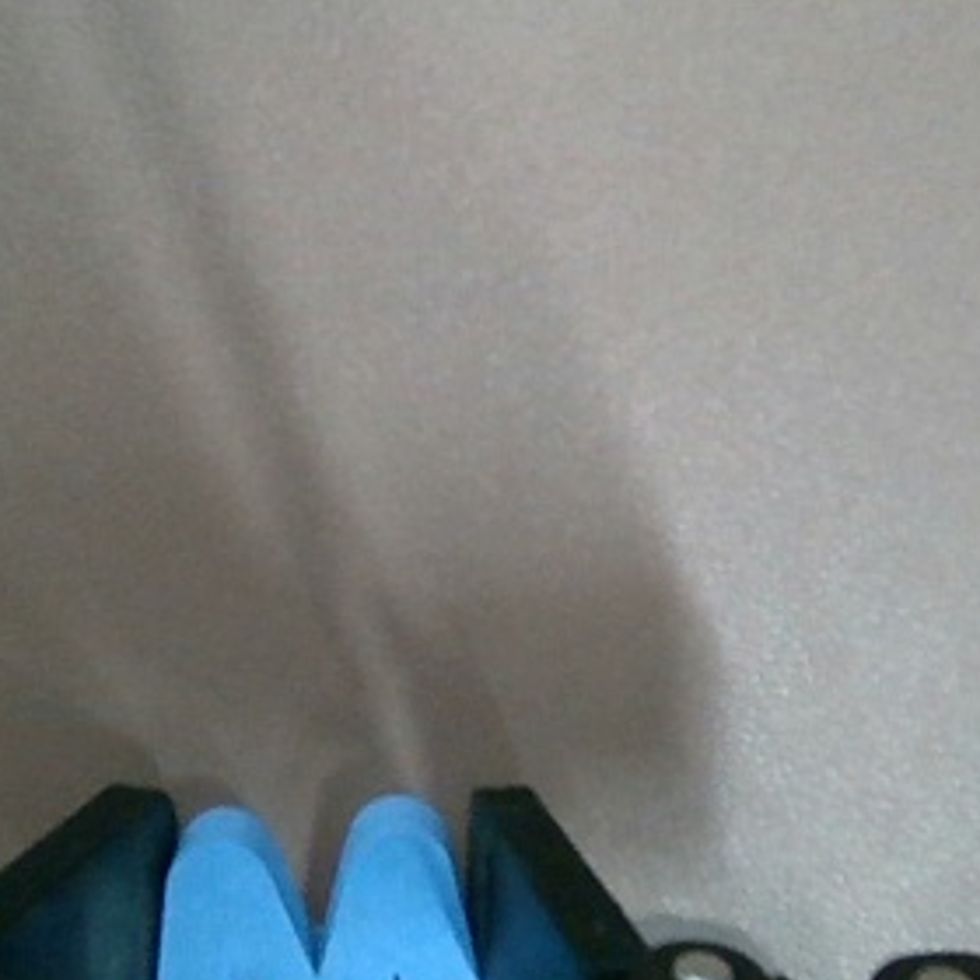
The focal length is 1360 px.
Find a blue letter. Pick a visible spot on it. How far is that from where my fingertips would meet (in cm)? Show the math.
Where the fingertips would meet: at (321, 884), depth ~ 16.4 cm
Blue letter: at (236, 925), depth ~ 13.9 cm
Ahead = object depth - fingertip depth = 13.9 - 16.4 = -2.5 cm
Right of the fingertips ~ -0.7 cm
Down from the fingertips ~ -0.5 cm
Distance = sqrt(ahead**2 + right**2 + down**2) = sqrt((-2.5)**2 + (-0.7)**2 + (-0.5)**2) = 2.6 cm
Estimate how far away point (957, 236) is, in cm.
14.5
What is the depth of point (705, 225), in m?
0.144
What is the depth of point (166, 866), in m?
0.151
